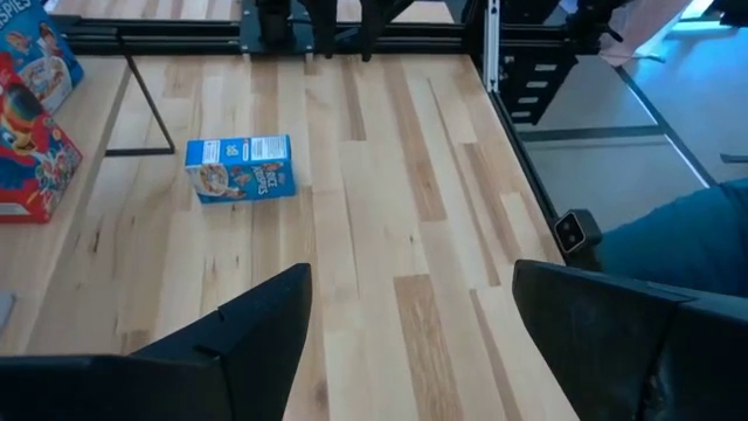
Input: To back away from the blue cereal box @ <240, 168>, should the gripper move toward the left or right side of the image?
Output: right
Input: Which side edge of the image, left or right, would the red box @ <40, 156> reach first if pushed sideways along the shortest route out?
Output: left
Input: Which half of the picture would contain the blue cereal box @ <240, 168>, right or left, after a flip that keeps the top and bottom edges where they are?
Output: right
